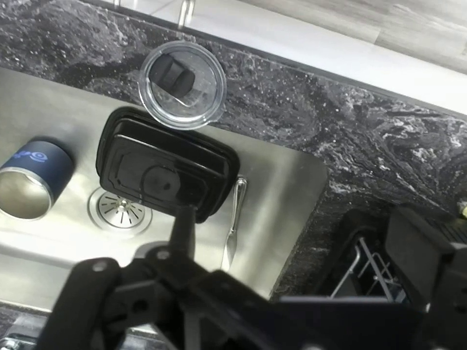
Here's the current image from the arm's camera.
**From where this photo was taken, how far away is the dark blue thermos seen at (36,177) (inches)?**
Roughly 20.1 in

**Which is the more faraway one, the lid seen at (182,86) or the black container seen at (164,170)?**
The black container

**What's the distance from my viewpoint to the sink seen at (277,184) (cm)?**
Roughly 61.2 cm

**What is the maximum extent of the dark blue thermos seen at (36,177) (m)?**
Roughly 0.128 m

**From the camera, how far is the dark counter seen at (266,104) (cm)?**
Roughly 38.0 cm

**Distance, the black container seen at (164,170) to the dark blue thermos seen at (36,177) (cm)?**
Roughly 18.2 cm

